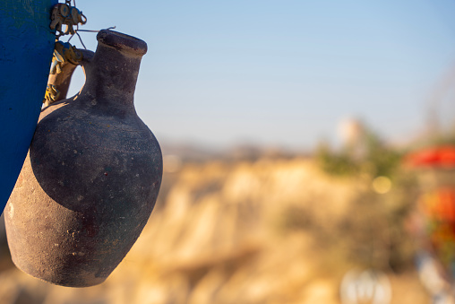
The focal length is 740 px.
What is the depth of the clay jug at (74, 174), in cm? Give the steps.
Edges: (142, 40), (50, 283)
Real size ≈ 28.7 cm
Size in the image = √((142 - 50)² + (283 - 40)²) = 260 px
Distance from the camera = focal length × real size / size in the image = 740 × 28.7 / 260 = 81.7 cm
